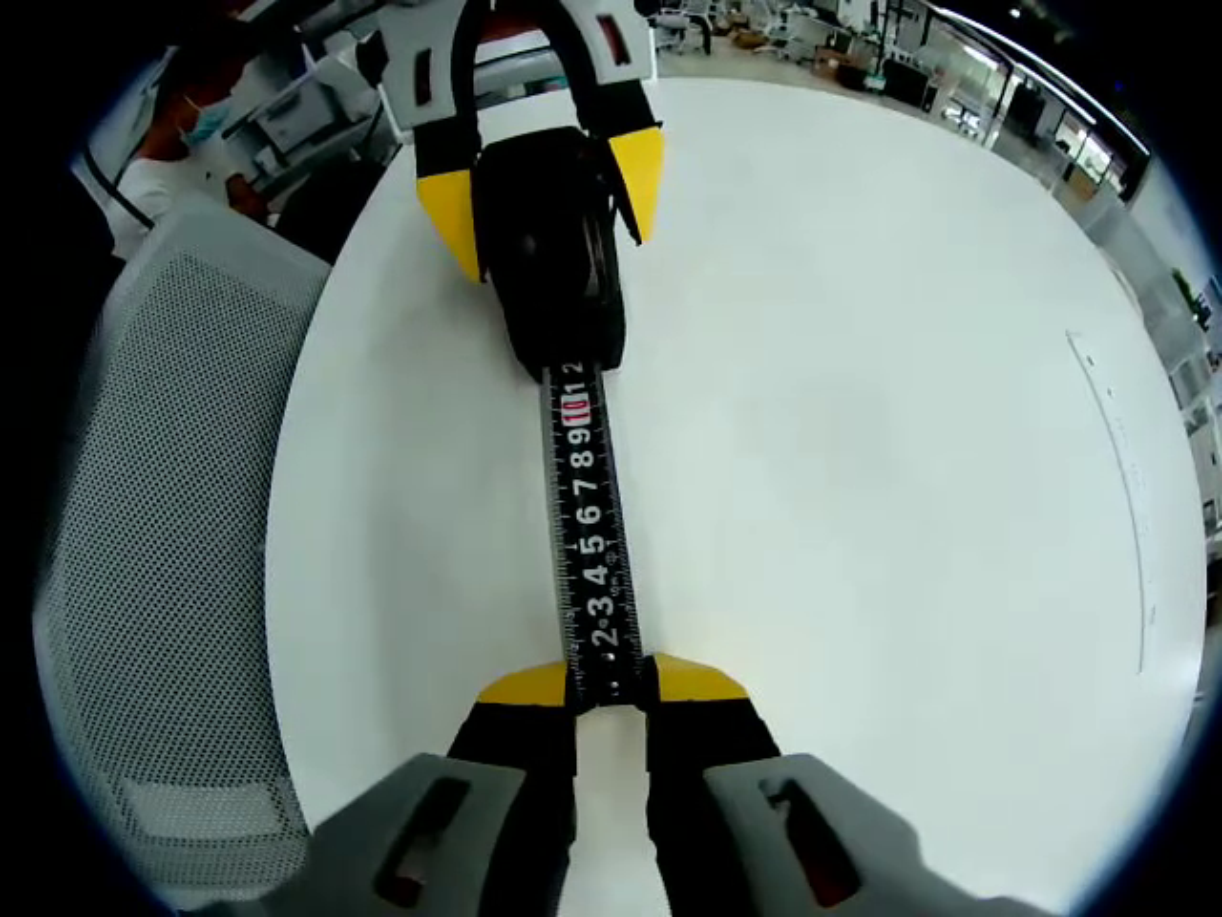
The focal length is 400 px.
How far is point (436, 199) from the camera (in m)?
0.113
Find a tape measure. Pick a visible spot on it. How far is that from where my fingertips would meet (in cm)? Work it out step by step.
Where the fingertips would meet: pixel (630, 657), depth ~ 12.5 cm
Tape measure: pixel (596, 597), depth ~ 12.0 cm
Ahead = object depth - fingertip depth = 12.0 - 12.5 = -0.5 cm
Right of the fingertips ~ -1.1 cm
Down from the fingertips ~ -2.4 cm
Total distance = sqrt(ahead**2 + right**2 + down**2) = sqrt((-0.5)**2 + (-1.1)**2 + (-2.4)**2) = 2.7 cm
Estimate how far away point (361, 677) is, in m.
0.126
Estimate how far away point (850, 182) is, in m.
0.210
